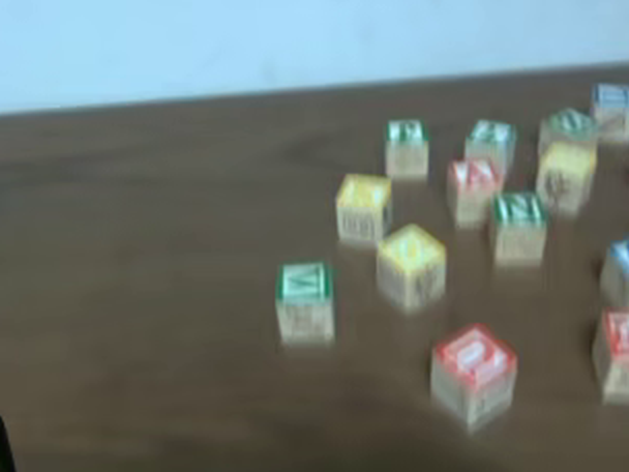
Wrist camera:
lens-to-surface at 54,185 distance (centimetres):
52
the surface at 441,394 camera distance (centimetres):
34
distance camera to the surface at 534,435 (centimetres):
32
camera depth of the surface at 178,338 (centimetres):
39
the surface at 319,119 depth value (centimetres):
56
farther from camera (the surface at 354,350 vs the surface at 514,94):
surface at 514,94
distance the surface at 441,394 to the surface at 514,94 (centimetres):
32
